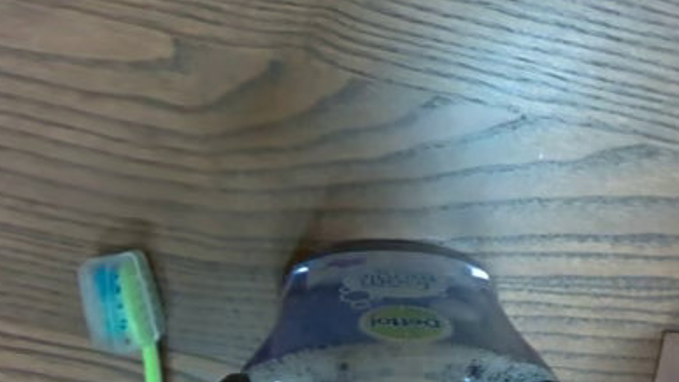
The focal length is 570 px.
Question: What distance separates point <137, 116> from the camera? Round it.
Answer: Approximately 22 centimetres.

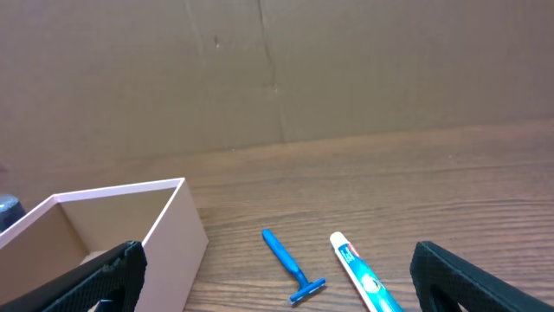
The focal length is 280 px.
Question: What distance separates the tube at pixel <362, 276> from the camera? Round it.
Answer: Approximately 27 centimetres.

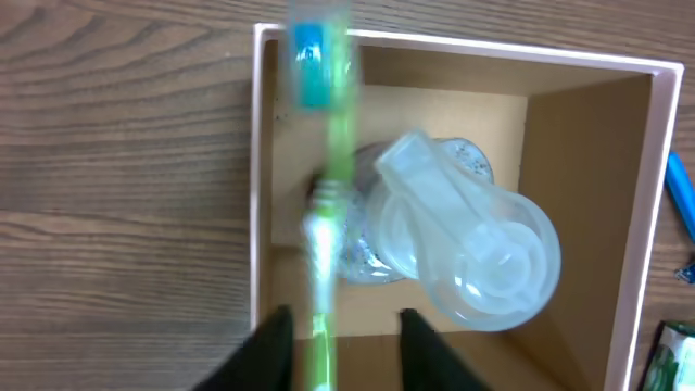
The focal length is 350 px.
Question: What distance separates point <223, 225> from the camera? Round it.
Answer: Approximately 24 centimetres.

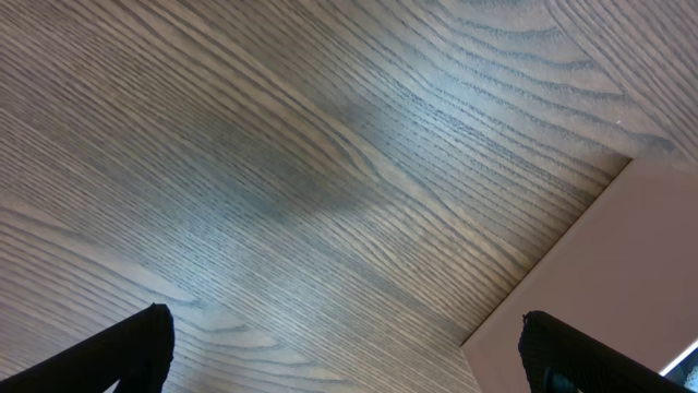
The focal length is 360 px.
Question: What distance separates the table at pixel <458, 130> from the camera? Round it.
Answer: Approximately 22 centimetres.

